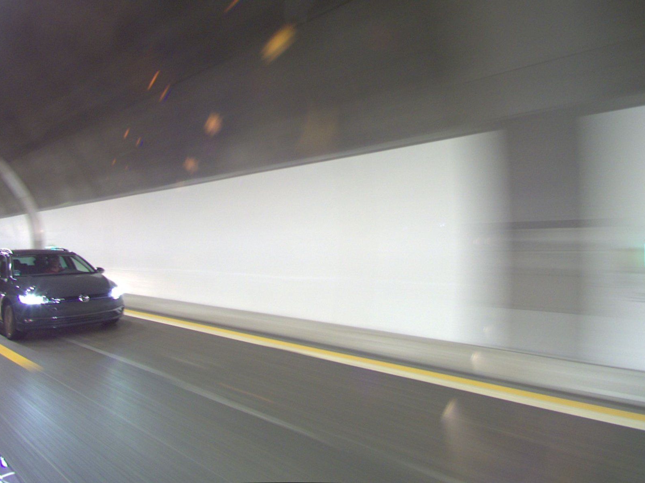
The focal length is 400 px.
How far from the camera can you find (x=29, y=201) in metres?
16.9

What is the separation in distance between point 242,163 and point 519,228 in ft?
18.4

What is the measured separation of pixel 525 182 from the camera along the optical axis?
578 cm

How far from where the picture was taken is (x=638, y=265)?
509 cm

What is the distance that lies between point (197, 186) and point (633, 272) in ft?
28.1

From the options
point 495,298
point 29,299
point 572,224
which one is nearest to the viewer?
point 572,224

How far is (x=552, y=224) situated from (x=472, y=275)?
1.24 metres

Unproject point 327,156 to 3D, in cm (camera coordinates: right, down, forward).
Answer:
(7, -156, 755)

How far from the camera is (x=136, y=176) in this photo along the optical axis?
37.3 ft

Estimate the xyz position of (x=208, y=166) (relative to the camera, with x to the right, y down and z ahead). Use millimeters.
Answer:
(-2744, -1765, 9476)

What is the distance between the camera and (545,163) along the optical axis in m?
5.59

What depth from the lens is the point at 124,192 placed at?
12.2 metres

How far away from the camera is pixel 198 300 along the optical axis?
9.95 meters

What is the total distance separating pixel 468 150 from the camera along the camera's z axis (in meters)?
6.08

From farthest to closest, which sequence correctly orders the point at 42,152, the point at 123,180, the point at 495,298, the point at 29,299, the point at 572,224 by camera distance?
the point at 42,152 → the point at 123,180 → the point at 29,299 → the point at 495,298 → the point at 572,224

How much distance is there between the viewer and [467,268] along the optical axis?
627cm

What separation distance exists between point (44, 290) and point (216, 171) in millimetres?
4295

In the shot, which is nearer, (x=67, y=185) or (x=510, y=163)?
(x=510, y=163)

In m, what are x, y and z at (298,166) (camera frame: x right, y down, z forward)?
(-0.49, -1.46, 7.97)

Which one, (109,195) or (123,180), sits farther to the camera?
(109,195)

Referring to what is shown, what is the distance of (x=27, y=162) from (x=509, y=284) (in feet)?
56.0

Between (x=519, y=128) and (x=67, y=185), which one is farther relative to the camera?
(x=67, y=185)

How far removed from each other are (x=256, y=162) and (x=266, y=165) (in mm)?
267
